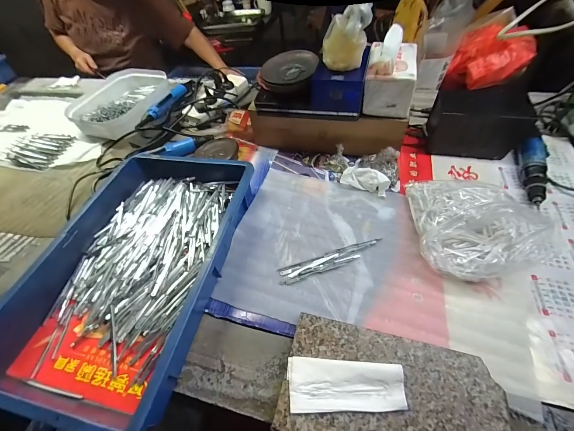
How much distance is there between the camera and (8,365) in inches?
14.97

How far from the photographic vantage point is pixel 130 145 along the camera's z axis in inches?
26.91

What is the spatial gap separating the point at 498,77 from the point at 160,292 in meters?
0.948

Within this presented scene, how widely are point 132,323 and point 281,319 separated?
0.227 meters

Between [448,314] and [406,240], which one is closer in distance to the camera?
[448,314]

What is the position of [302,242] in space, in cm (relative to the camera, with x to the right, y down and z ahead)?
(2.8, 5.0, 48.1)

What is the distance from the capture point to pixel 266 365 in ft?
1.186

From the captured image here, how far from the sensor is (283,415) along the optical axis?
298 mm

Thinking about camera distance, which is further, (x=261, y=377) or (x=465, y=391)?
(x=261, y=377)

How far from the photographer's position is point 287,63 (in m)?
0.554

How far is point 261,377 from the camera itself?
35.3cm

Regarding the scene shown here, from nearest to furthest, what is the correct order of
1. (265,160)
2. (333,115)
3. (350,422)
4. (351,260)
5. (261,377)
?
1. (350,422)
2. (261,377)
3. (351,260)
4. (333,115)
5. (265,160)

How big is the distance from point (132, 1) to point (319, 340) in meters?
1.367

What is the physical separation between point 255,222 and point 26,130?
0.885 meters

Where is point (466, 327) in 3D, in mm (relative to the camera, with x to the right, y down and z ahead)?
(248, 154, 360)

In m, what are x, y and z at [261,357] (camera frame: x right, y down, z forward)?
(-0.036, 0.200, 0.368)

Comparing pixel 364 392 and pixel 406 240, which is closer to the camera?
pixel 364 392

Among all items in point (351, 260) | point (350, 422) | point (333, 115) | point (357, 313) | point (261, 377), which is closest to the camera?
point (350, 422)

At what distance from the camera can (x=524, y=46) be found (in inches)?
26.75

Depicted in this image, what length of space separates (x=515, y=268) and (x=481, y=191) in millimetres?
129

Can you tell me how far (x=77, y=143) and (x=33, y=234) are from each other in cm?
32.1

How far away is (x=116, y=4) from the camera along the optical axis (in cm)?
100.4

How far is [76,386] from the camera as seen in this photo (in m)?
0.361
